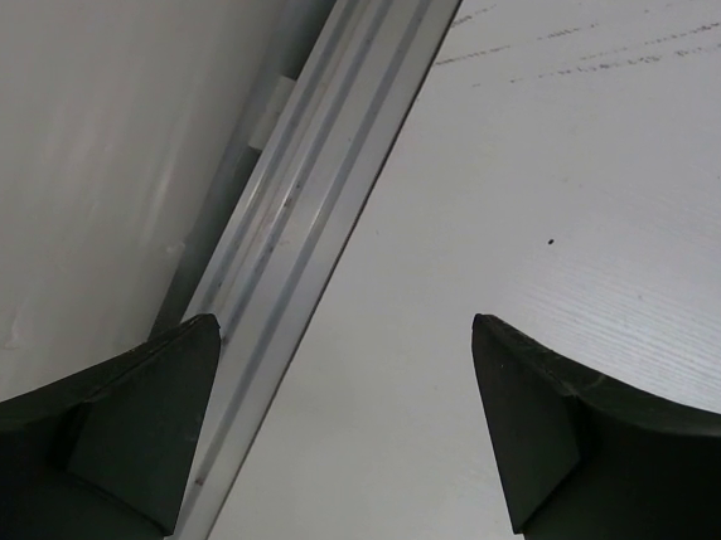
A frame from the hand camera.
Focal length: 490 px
<question>Range to pixel (672, 331) (cm)?</question>
<answer>33.7</answer>
<question>Distance of pixel (474, 112) from the lens (cm)?</question>
<answer>37.2</answer>
<question>If you measured from the camera, would pixel (39, 117) or pixel (517, 155) be closer?</question>
<answer>pixel (39, 117)</answer>
<question>Which one is more distant from the lens: pixel (27, 115) or pixel (436, 81)?</question>
<answer>pixel (436, 81)</answer>
<question>Depth of pixel (527, 315) from the viewer (cm)?</question>
<answer>35.0</answer>
